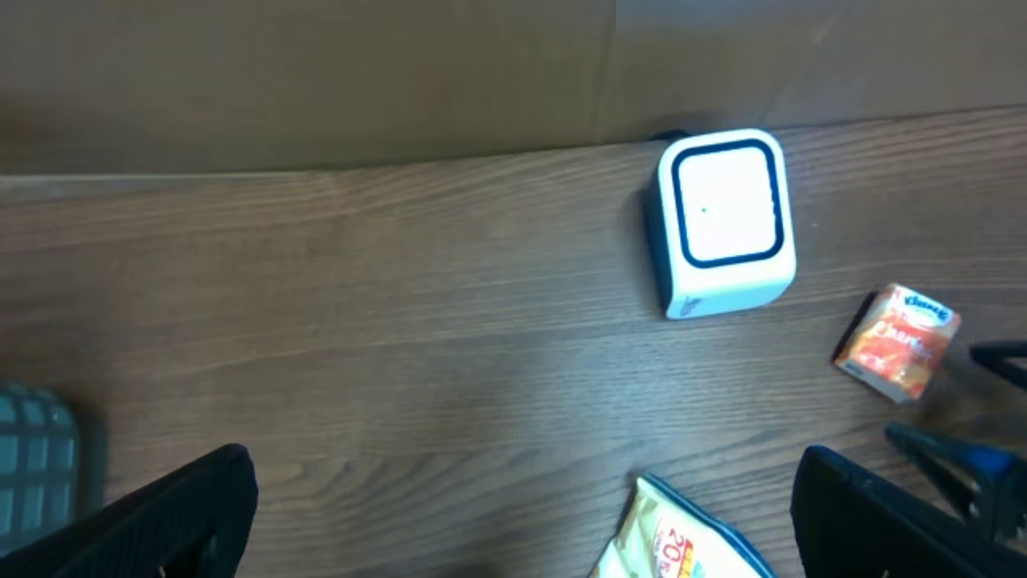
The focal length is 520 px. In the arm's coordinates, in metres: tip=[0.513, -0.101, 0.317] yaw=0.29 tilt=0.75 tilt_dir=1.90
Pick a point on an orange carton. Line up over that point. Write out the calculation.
Orange carton: at (896, 344)
Spot straight below the gripper: (528, 455)
Error right in the picture ≈ 0.270 m
Error up in the picture ≈ 0.079 m
Picture right, in the arm's axes = (cos(yaw), sin(yaw)) = (cos(0.29), sin(0.29)) = (0.958, 0.286)
Picture up, in the arm's axes = (-sin(yaw), cos(yaw)) = (-0.286, 0.958)
Move = error right · picture right + error up · picture up = 0.270 · (0.958, 0.286) + 0.079 · (-0.286, 0.958) = (0.236, 0.153) m
Target = tip + move = (0.513, -0.101) + (0.236, 0.153) = (0.749, 0.052) m
Length of the move = √(0.236² + 0.153²) = 0.281 m
Lined up before moving (within 0.02 m)? 0.281 ≥ 0.02, so no
